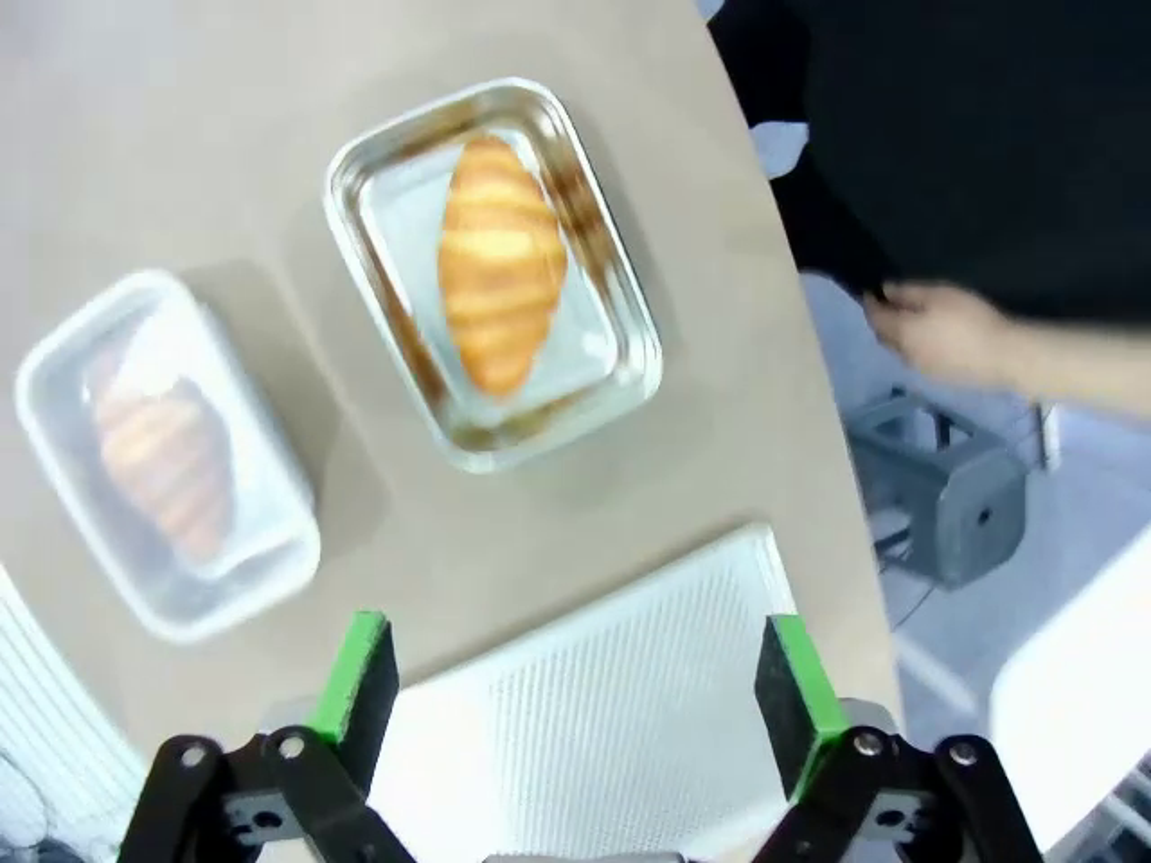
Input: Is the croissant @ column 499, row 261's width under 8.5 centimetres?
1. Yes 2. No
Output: 1.
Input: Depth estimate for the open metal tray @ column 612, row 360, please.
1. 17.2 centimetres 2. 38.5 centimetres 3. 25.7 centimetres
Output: 2.
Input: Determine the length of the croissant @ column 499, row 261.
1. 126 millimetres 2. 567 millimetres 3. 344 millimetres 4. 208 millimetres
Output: 1.
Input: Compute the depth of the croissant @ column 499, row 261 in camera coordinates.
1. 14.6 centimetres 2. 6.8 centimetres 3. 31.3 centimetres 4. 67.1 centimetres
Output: 3.
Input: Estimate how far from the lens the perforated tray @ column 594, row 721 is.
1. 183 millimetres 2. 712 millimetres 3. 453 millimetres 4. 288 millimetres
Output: 3.
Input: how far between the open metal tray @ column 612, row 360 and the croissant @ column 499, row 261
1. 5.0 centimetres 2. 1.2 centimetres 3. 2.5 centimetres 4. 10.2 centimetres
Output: 4.
